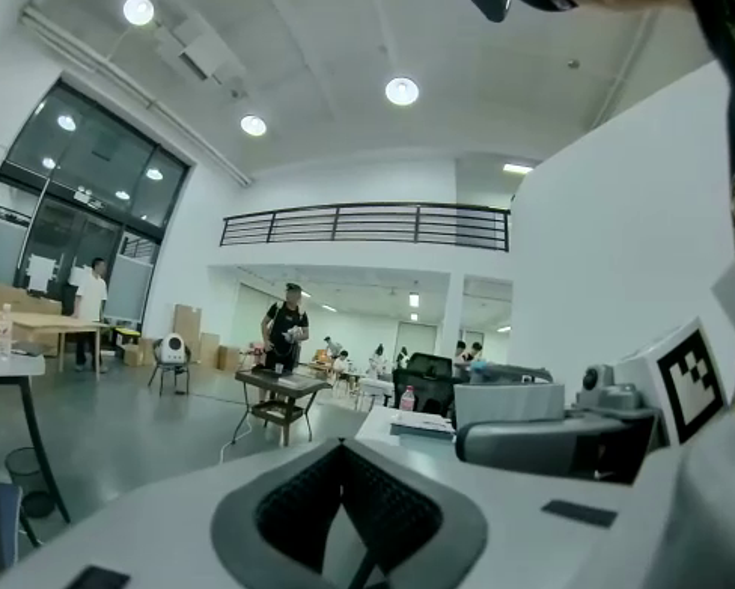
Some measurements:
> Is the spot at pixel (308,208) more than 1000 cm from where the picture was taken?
No
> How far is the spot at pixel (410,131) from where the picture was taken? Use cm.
That's 405.4 cm.
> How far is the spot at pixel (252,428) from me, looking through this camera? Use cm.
Maybe 182.9 cm.
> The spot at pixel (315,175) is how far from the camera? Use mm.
Roughly 4840 mm from the viewpoint.
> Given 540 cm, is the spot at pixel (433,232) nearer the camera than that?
Yes
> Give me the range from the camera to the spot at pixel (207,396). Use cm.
About 241.3 cm from the camera.
